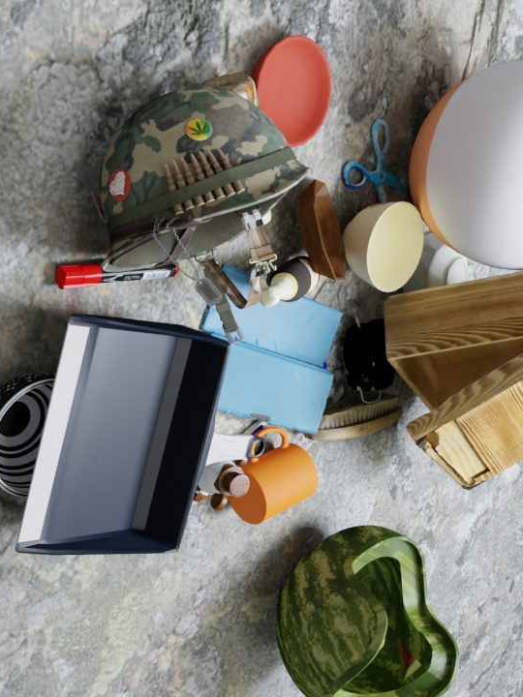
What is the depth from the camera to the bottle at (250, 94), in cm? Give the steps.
Opposite edges: (208, 80), (268, 220)
Real span across the view ≈ 16.8 cm
Apparent span = sqrt((268 - 208)^2 + (220 - 80)^2) = 152 px
Focal length ≈ 890 px
Distance = focal length * real span / apparent span = 890 * 16.8 / 152 = 98.4 cm
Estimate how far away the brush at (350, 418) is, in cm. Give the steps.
Opposite edges: (320, 423), (402, 410)
Real span across the view ≈ 11.9 cm
Apparent span = sqrt((402 - 320)^2 + (423 - 410)^2) = 83 px
Distance = focal length * real span / apparent span = 890 * 11.9 / 83 = 127.6 cm
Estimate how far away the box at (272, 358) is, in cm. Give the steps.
Opposite edges: (306, 299), (286, 429)
Real span across the view ≈ 16.5 cm
Apparent span = sqrt((306 - 286)^2 + (429 - 299)^2) = 132 px
Distance = focal length * real span / apparent span = 890 * 16.5 / 132 = 111.2 cm
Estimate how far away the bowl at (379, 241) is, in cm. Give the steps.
Opposite edges: (384, 202), (385, 292)
Real span across the view ≈ 11.9 cm
Apparent span = sqrt((385 - 384)^2 + (292 - 202)^2) = 90 px
Distance = focal length * real span / apparent span = 890 * 11.9 / 90 = 117.7 cm
